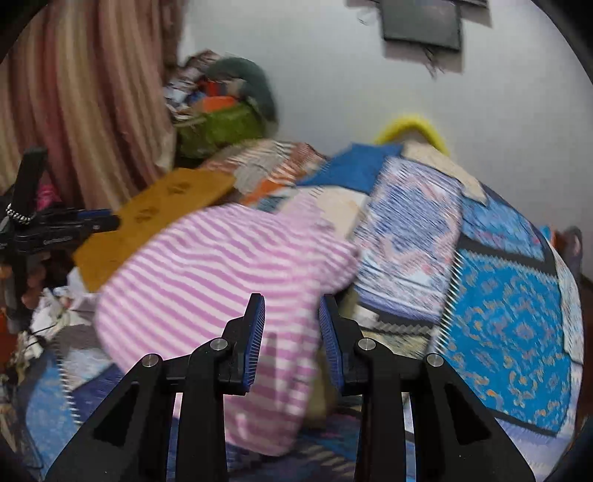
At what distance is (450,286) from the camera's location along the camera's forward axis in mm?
277

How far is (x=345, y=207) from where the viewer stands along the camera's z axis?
40.4 cm

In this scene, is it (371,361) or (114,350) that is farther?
(114,350)

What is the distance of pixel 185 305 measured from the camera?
0.17 metres

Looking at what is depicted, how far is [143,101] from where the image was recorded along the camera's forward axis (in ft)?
3.46

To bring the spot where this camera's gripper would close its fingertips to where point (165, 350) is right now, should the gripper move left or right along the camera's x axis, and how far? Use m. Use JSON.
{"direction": "left", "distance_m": 0.093}

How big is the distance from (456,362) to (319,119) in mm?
1393

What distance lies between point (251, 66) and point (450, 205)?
136.8cm

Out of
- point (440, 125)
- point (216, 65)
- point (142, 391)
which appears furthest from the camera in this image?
point (216, 65)

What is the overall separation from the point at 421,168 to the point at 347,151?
0.761 ft

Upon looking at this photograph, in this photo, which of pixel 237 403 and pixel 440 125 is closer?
pixel 237 403

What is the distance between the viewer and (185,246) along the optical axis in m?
0.23

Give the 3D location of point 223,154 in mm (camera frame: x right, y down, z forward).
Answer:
(-277, -385, 884)

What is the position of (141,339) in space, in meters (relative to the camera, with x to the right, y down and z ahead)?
(-0.120, 0.076, 0.147)

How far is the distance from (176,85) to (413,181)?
1.68 meters

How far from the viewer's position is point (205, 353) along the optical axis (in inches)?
2.81

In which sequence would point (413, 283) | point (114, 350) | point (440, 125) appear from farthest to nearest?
point (440, 125) > point (413, 283) > point (114, 350)

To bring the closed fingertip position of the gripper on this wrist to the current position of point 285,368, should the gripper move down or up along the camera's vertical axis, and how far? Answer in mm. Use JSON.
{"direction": "down", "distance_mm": 38}

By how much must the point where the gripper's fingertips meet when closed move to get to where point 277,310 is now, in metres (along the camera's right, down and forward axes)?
(-0.010, 0.009, 0.028)

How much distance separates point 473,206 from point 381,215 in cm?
21.6

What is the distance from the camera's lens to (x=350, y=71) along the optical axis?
3.079 feet

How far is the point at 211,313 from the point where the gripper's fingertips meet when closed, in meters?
0.07

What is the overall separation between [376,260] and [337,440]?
263 millimetres

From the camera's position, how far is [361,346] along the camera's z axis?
2.93 inches

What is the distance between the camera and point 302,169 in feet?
2.50

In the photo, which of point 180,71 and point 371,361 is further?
point 180,71

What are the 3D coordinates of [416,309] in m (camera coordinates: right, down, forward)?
(0.176, 0.087, 0.274)
